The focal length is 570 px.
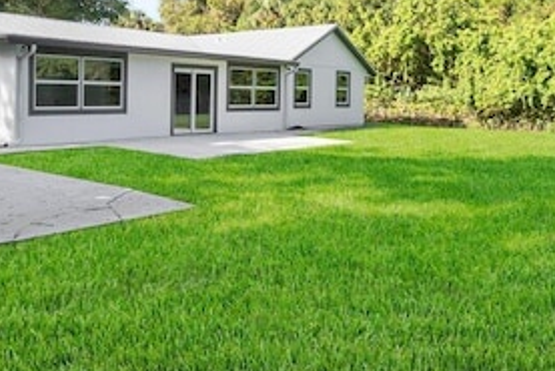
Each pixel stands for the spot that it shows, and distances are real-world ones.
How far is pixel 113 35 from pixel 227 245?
11.5 meters

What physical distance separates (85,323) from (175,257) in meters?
1.21

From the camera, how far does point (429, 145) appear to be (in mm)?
13322

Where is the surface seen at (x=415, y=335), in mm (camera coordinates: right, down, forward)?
(671, 733, 3127)

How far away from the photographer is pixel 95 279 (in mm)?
3676

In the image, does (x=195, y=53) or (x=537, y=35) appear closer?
(x=195, y=53)

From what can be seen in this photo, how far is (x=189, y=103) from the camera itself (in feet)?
48.1

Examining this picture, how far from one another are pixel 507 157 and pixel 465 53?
11.0 m

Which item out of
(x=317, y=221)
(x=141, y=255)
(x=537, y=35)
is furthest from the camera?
(x=537, y=35)

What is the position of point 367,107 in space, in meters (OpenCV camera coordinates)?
(3.63, -3.38, 24.08)

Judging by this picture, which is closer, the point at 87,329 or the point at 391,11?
the point at 87,329

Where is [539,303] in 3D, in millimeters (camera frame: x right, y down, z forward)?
(1494, 652, 3665)

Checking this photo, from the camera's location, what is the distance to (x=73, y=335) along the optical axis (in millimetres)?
2914

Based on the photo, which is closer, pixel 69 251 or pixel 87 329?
pixel 87 329

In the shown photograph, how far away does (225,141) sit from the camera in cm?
1320

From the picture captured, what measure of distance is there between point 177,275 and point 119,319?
779 mm

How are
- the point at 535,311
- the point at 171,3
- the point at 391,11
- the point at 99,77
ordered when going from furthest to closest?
the point at 171,3 → the point at 391,11 → the point at 99,77 → the point at 535,311

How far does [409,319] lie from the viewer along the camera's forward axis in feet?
10.9

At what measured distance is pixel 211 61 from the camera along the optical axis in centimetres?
1470

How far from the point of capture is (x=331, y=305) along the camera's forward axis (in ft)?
11.4

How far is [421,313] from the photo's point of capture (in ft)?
11.2

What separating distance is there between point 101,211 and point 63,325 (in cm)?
265

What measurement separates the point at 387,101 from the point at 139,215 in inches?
764
